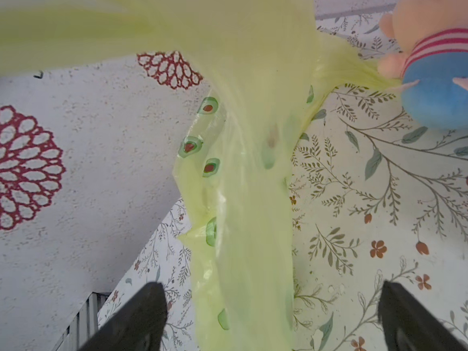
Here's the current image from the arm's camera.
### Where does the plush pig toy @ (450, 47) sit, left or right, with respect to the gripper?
Right

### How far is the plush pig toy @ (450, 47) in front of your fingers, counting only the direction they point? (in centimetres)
19.2 cm

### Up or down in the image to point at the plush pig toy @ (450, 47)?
Up

